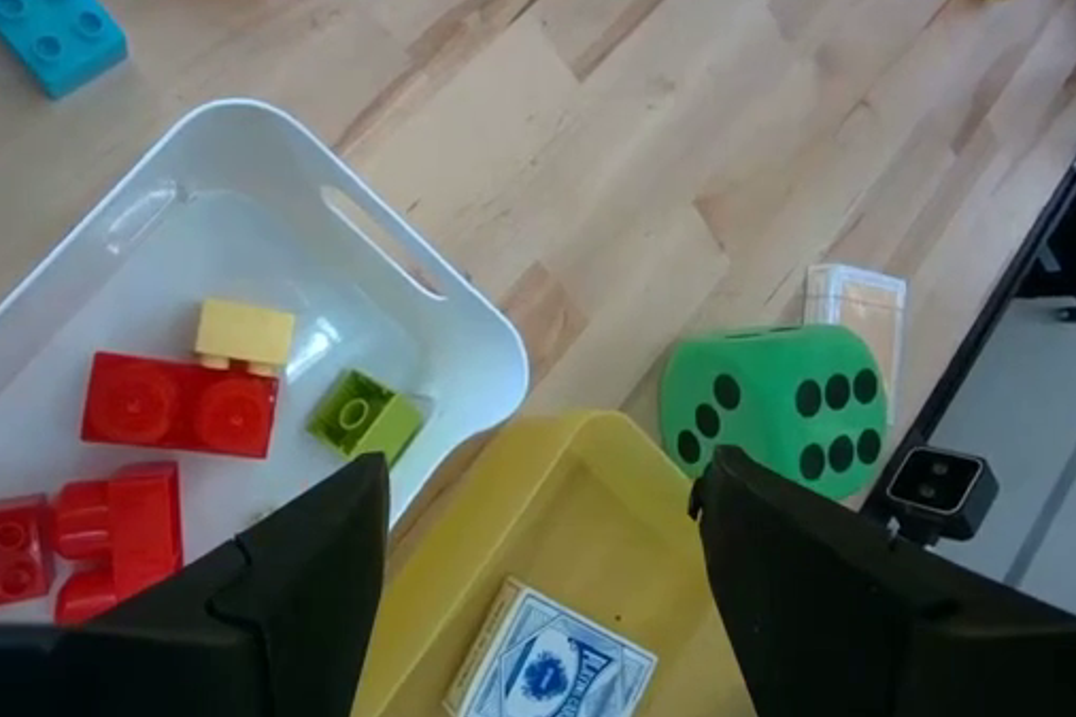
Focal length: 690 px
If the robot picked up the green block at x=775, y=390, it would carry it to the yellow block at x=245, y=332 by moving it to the left in the frame.
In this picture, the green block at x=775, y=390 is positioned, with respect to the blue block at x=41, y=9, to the right.
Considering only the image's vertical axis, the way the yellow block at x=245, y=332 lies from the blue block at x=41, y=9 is down.
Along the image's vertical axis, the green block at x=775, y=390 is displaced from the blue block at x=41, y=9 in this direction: down.
